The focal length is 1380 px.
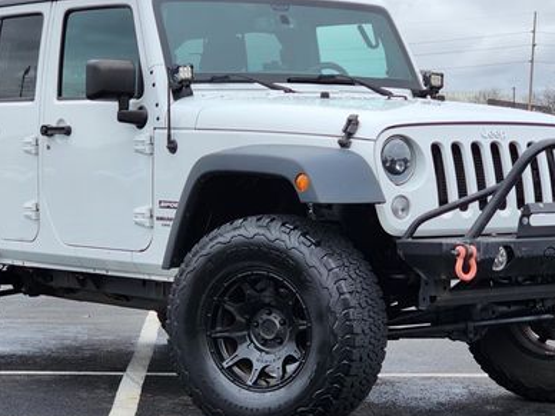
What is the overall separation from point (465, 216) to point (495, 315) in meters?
0.81

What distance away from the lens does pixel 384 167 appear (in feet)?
19.7

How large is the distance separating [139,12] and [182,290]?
5.58 ft

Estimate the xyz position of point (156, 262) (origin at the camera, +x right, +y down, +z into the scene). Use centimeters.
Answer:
(-61, 27, 694)

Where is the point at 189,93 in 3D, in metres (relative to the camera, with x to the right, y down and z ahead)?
(-0.44, -0.57, 6.95)

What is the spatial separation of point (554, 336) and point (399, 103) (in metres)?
1.62

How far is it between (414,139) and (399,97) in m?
1.30

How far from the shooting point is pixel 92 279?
7.77 m

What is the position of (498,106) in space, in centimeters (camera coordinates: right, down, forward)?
(115, -53, 721)

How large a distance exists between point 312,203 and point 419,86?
220cm

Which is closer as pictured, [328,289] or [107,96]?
[328,289]

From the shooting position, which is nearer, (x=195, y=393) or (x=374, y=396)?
(x=195, y=393)

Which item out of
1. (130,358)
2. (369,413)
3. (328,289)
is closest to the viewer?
(328,289)

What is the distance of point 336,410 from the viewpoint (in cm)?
599

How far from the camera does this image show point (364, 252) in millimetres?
6685

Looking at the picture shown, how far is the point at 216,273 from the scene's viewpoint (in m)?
6.30

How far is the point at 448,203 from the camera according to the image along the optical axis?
19.8ft

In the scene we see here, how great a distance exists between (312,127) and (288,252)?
570mm

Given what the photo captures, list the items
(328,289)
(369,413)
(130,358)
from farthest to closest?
(130,358), (369,413), (328,289)

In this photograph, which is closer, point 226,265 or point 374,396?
point 226,265

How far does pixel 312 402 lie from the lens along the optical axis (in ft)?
19.6

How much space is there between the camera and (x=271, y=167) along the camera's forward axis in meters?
6.07

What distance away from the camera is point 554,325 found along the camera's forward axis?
24.2ft
